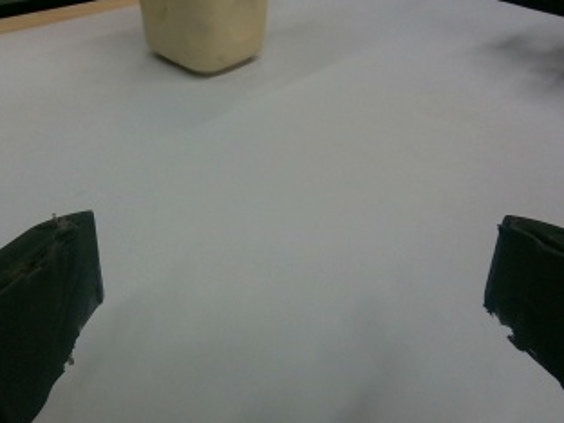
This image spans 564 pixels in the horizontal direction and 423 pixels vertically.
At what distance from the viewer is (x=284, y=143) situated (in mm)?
258

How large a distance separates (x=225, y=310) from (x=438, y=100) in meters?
0.26

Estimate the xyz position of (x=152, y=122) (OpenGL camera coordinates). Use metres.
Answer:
(-0.088, 0.061, -0.261)

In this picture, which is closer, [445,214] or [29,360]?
[29,360]

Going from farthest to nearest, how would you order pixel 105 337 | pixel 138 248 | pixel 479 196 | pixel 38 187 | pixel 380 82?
pixel 380 82 > pixel 479 196 > pixel 38 187 > pixel 138 248 > pixel 105 337

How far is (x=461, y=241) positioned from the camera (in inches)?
8.34

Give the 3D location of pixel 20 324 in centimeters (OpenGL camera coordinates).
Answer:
(-4.4, -1.9, -6.3)

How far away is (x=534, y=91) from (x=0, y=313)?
0.41m

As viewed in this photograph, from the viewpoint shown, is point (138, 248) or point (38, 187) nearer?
point (138, 248)

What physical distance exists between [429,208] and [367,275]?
0.07m

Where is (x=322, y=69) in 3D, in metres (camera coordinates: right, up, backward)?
(0.035, 0.124, -0.346)

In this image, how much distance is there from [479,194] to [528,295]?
7.07 inches

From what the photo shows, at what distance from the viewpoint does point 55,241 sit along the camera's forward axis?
0.243 ft

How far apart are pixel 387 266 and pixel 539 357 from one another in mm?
116

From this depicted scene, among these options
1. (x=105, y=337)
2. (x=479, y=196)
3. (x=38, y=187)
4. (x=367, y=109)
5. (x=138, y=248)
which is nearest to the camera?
(x=105, y=337)

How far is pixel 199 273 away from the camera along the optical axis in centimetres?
17.8

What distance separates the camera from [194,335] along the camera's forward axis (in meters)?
0.16

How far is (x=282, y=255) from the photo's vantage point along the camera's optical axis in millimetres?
191

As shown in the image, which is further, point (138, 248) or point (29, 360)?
point (138, 248)

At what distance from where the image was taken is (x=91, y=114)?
0.26 meters

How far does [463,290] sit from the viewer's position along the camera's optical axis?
0.621ft

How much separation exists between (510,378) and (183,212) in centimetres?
16.3

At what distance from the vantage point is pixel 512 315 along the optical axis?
0.08 meters
